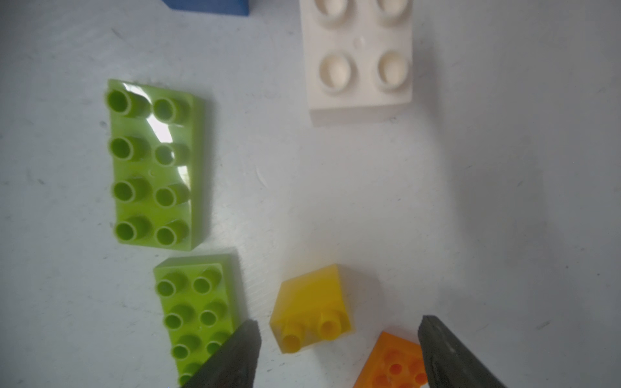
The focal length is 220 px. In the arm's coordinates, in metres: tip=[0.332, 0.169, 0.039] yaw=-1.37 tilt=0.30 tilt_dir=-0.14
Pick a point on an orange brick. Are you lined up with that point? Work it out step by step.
Orange brick: pixel (393, 363)
Going straight down, the gripper lands at: (327, 324)
Error right in the image ~ 0.039 m
Error up in the image ~ -0.034 m
Image right, in the arm's axes = (cos(yaw), sin(yaw)) = (cos(-1.37), sin(-1.37)) = (0.199, -0.980)
Image up, in the arm's axes = (-sin(yaw), cos(yaw)) = (0.980, 0.199)
Move = error right * image right + error up * image up = 0.039 * (0.199, -0.980) + (-0.034) * (0.980, 0.199) = (-0.026, -0.045) m
Goal = tip + move = (0.332, 0.169) + (-0.026, -0.045) = (0.306, 0.124) m
Distance to move = sqrt((-0.026)**2 + (-0.045)**2) = 0.052 m
Lined up (within 0.02 m)? 0.052 >= 0.02, so no
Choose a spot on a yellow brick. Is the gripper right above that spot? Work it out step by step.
Yellow brick: pixel (312, 312)
Going straight down, the gripper lands at: (327, 324)
Error right in the image ~ -0.006 m
Error up in the image ~ 0.008 m
Image right, in the arm's axes = (cos(yaw), sin(yaw)) = (cos(-1.37), sin(-1.37)) = (0.199, -0.980)
Image up, in the arm's axes = (-sin(yaw), cos(yaw)) = (0.980, 0.199)
Move = error right * image right + error up * image up = -0.006 * (0.199, -0.980) + 0.008 * (0.980, 0.199) = (0.007, 0.007) m
Goal = tip + move = (0.332, 0.169) + (0.007, 0.007) = (0.339, 0.176) m
Distance to move = sqrt(0.007**2 + 0.007**2) = 0.010 m
Lined up (within 0.02 m)? 0.010 < 0.02, so yes
